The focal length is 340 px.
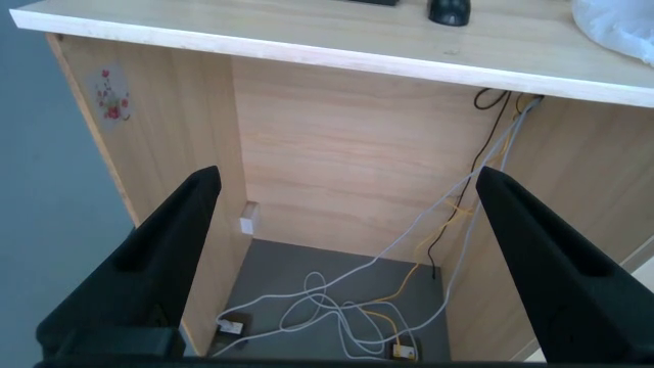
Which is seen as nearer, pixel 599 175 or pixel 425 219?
pixel 599 175

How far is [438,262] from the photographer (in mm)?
1341

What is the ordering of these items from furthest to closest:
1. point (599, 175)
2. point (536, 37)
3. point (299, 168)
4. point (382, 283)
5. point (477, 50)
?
point (382, 283)
point (299, 168)
point (599, 175)
point (536, 37)
point (477, 50)

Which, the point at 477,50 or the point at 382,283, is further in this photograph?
the point at 382,283

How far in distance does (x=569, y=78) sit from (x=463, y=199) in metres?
0.85

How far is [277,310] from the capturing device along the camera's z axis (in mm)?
1209

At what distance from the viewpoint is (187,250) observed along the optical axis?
0.341 ft

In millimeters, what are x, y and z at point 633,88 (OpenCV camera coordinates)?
(273, -93, 302)

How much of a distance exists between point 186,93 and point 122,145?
0.927ft

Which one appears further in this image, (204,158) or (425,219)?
(425,219)

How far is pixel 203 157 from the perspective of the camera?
0.82 meters

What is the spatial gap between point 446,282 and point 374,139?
2.095ft

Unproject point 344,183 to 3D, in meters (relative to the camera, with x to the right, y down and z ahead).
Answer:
(0.058, -0.027, 1.148)

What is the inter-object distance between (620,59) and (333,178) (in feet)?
2.75

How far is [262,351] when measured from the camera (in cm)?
112.2

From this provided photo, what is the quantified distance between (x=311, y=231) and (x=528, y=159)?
790 millimetres

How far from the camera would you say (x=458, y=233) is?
1209 mm

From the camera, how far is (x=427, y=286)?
1292 mm

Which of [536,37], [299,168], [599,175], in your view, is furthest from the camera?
[299,168]

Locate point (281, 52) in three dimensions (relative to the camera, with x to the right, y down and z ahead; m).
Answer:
(-0.038, -0.113, 0.274)

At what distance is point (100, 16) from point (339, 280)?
1147 millimetres

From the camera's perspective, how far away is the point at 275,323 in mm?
1179

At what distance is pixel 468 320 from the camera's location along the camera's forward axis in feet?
3.45
